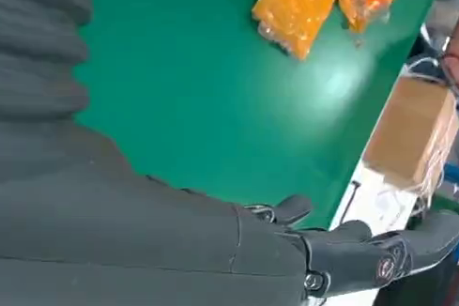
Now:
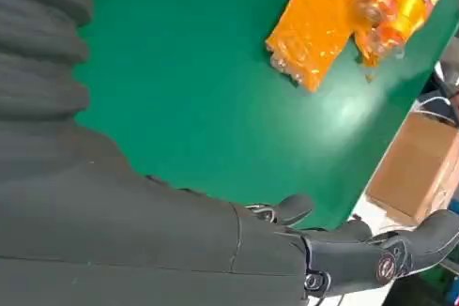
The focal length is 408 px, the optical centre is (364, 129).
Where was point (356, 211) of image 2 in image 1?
[355, 178]
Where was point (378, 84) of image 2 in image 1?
[366, 49]
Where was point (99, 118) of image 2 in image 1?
[97, 96]
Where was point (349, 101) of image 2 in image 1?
[339, 68]
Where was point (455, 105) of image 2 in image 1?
[443, 66]
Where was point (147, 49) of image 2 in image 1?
[136, 23]
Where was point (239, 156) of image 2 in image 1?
[237, 127]
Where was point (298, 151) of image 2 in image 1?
[293, 120]
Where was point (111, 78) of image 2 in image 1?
[104, 54]
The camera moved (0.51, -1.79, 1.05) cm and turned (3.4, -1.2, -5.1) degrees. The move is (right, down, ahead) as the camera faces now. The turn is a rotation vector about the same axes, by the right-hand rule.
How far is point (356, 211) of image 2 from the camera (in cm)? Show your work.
Same point in image 1: (355, 178)
Lens distortion: small
Without the rotation = (355, 178) rotated by (-3.4, 1.2, 5.1) degrees = (358, 202)
Disparity in y = 202 - 211 = -9 px, too small to triangulate
Estimated depth: about 82.4 cm
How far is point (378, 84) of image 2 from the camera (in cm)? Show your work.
Same point in image 1: (366, 49)
Lens distortion: small
Without the rotation = (366, 49) rotated by (-3.4, 1.2, 5.1) degrees = (380, 75)
Disparity in y = 75 - 84 = -9 px, too small to triangulate
Estimated depth: about 72.8 cm
